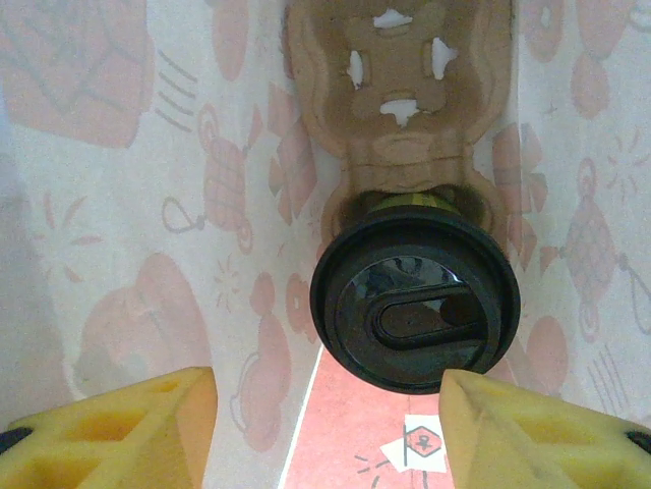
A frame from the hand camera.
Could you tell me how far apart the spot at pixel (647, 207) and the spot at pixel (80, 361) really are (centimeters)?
17.5
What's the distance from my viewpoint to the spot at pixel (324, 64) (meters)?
0.217
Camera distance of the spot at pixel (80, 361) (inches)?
3.4
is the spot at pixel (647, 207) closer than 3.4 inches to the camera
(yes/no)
no
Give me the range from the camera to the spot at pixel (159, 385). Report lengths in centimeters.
8.0
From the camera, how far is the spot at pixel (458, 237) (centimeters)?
15.7
